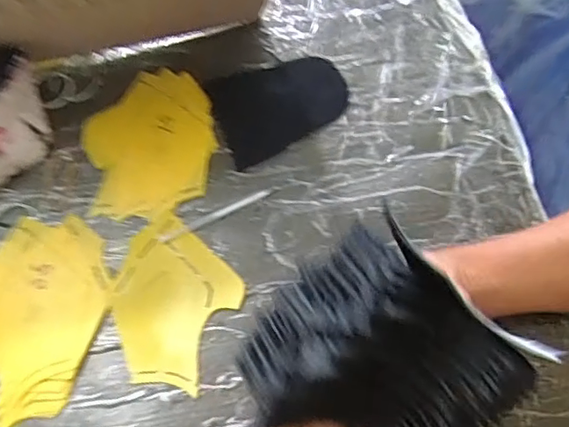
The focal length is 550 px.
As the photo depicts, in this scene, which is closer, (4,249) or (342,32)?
(4,249)

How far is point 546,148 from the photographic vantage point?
914 millimetres

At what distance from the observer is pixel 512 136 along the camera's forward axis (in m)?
0.500

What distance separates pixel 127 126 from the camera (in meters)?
0.511

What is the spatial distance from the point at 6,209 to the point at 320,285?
341mm

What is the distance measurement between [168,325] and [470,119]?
320mm

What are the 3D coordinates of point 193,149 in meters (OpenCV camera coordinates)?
(-0.082, -0.057, 0.497)

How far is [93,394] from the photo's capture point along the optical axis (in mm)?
420

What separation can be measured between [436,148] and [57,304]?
34.7cm

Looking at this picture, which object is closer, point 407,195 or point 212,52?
point 407,195

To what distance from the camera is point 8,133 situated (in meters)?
0.469

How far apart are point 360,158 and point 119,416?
0.289 metres

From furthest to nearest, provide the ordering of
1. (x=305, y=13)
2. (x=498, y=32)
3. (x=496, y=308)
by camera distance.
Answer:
(x=498, y=32) → (x=305, y=13) → (x=496, y=308)

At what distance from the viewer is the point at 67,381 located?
0.420 metres

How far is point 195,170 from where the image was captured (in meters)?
0.489

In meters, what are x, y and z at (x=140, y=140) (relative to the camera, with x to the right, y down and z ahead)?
(-0.132, -0.067, 0.506)

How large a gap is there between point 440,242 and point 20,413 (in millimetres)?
353

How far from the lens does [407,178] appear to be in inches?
19.06

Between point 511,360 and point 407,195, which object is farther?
point 407,195

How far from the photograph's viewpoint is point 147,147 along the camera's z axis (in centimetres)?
50.3

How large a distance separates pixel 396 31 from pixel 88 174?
0.328 meters

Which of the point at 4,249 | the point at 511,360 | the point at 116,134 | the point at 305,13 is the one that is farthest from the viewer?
the point at 305,13

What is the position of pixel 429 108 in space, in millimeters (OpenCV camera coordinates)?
(133, -96, 508)
